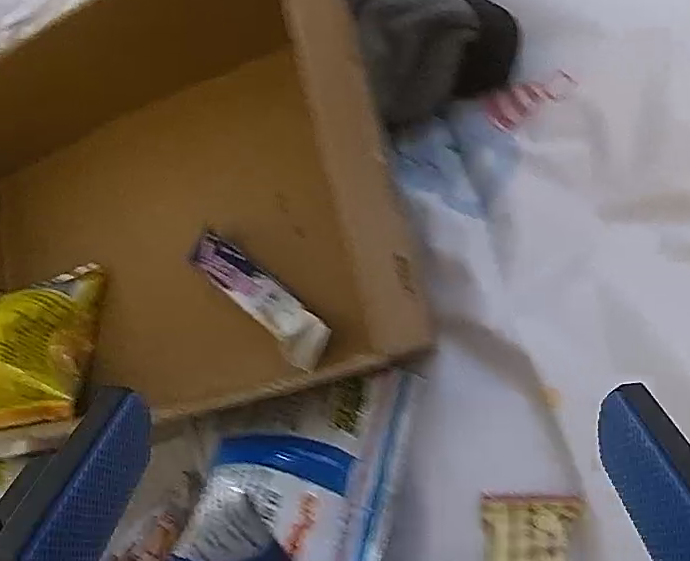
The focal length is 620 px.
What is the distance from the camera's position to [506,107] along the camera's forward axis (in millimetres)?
307

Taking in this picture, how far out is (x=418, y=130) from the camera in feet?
1.08

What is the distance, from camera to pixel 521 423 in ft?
0.77

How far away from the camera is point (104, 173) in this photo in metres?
0.35

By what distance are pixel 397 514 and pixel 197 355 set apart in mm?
135

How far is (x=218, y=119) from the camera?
1.076 feet

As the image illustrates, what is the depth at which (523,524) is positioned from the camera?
0.21 meters

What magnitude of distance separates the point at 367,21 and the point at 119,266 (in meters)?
0.20

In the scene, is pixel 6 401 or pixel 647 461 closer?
pixel 647 461

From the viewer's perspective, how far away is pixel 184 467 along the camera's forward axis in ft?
0.95

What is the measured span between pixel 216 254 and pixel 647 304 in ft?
0.67

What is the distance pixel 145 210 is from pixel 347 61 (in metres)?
0.15

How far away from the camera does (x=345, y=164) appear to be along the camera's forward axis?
20.7 centimetres

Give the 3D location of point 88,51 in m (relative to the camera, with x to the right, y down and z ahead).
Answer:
(-0.131, -0.112, 0.276)

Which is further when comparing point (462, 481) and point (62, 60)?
point (62, 60)

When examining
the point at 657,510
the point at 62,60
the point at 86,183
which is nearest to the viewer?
the point at 657,510

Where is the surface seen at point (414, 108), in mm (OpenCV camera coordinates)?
(37, -92, 321)
